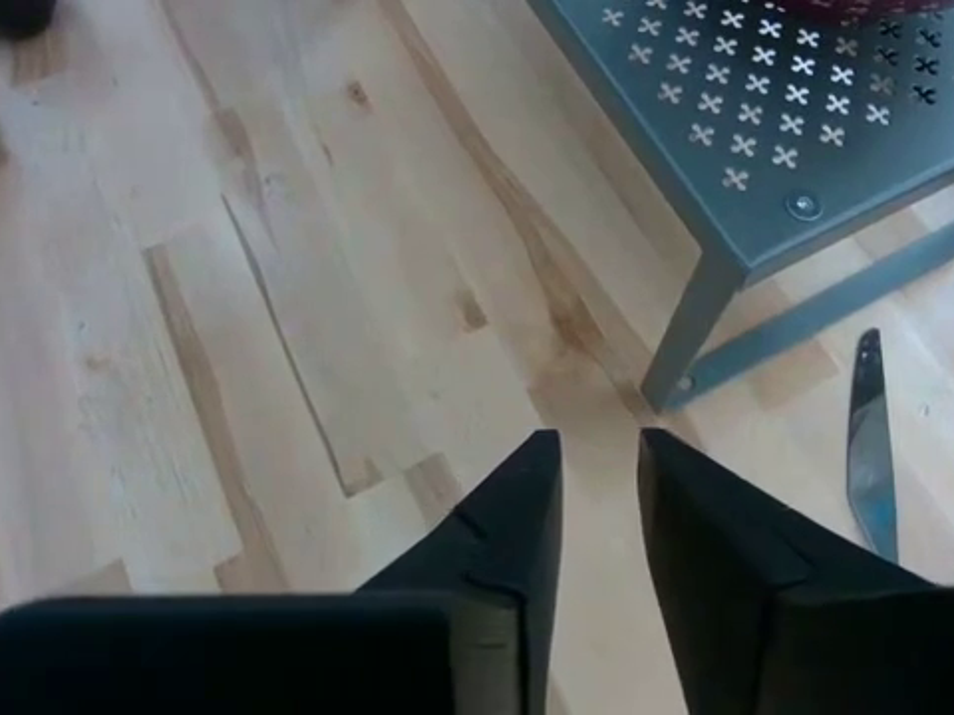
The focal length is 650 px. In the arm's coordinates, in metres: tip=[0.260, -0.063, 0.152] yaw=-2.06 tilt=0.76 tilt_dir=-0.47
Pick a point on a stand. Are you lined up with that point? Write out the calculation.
Stand: at (873, 100)
Going straight down, the gripper lands at: (586, 561)
Error right in the image ≈ 0.078 m
Error up in the image ≈ 0.108 m
Image right, in the arm's axes = (cos(yaw), sin(yaw)) = (cos(-2.06), sin(-2.06)) = (-0.470, -0.883)
Image up, in the arm's axes = (-sin(yaw), cos(yaw)) = (0.883, -0.470)
Move = error right * image right + error up * image up = 0.078 * (-0.470, -0.883) + 0.108 * (0.883, -0.470) = (0.059, -0.120) m
New position = tip + move = (0.260, -0.063) + (0.059, -0.120) = (0.319, -0.183) m
Length of the move = sqrt(0.059^2 + (-0.120)^2) = 0.134 m
Lined up (within 0.02 m)? 0.134 >= 0.02, so no
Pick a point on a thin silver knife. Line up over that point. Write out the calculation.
Thin silver knife: at (873, 447)
Going straight down, the gripper lands at: (586, 561)
Error right in the image ≈ 0.126 m
Error up in the image ≈ 0.047 m
Image right, in the arm's axes = (cos(yaw), sin(yaw)) = (cos(-2.06), sin(-2.06)) = (-0.470, -0.883)
Image up, in the arm's axes = (-sin(yaw), cos(yaw)) = (0.883, -0.470)
Move = error right * image right + error up * image up = 0.126 * (-0.470, -0.883) + 0.047 * (0.883, -0.470) = (-0.018, -0.133) m
New position = tip + move = (0.260, -0.063) + (-0.018, -0.133) = (0.242, -0.196) m
Length of the move = sqrt((-0.018)^2 + (-0.133)^2) = 0.134 m
Lined up before moving (within 0.02 m)? 0.134 >= 0.02, so no
